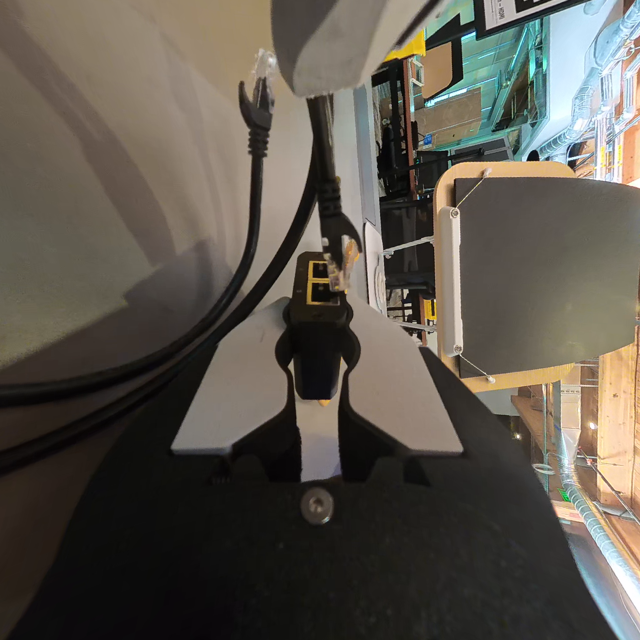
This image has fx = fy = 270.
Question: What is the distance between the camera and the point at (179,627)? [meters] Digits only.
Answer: 0.037

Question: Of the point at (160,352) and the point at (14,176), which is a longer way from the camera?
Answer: point at (160,352)

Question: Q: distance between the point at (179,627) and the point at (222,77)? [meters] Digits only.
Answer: 0.213

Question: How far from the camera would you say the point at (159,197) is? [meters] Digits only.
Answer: 0.112

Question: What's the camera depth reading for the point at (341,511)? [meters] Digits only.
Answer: 0.049

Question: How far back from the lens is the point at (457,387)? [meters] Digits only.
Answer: 0.079

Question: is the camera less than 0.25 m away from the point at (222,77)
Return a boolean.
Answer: true

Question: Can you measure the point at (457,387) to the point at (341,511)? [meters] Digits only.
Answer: 0.050

